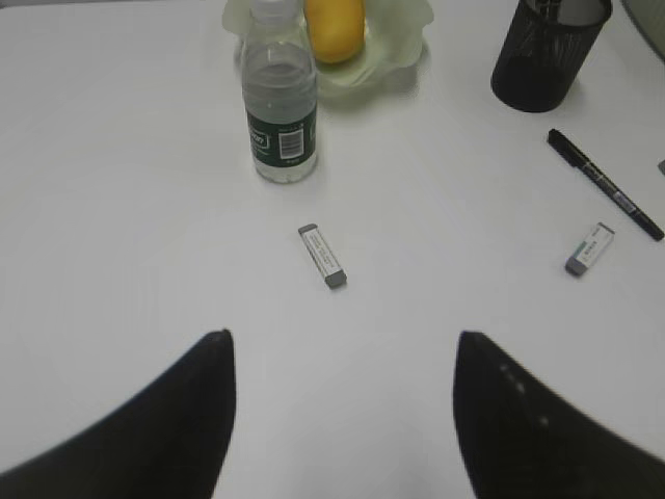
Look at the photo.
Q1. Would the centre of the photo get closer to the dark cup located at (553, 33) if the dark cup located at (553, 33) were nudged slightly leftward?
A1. yes

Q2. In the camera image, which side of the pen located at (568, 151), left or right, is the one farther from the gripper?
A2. right

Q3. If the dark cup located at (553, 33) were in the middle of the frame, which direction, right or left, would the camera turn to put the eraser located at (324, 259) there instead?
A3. left

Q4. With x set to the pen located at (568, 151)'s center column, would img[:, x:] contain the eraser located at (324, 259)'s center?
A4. no

